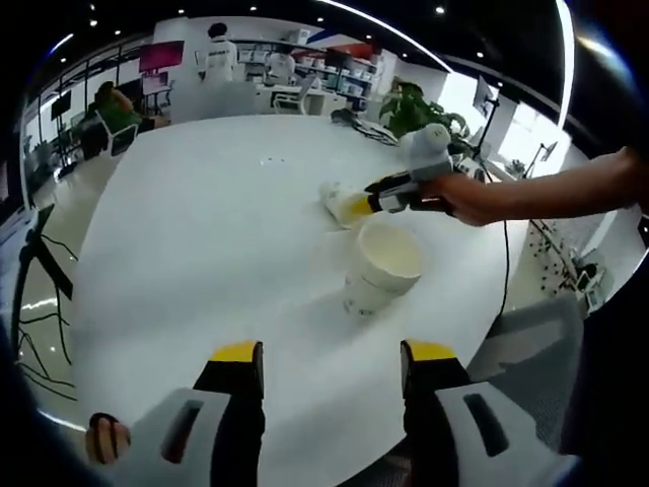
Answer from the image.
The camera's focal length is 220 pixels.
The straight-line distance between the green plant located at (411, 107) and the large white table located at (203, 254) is 79.4cm.
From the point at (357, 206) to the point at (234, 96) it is 93.5cm.
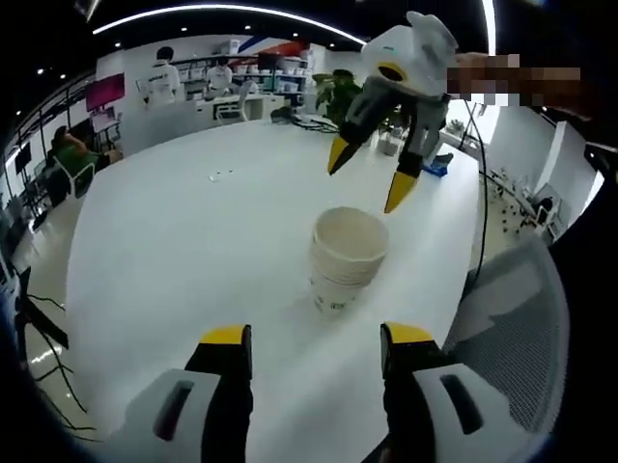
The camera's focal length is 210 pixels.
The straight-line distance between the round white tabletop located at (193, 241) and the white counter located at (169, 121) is 84.8cm.
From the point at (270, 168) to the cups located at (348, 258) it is 45.1cm.
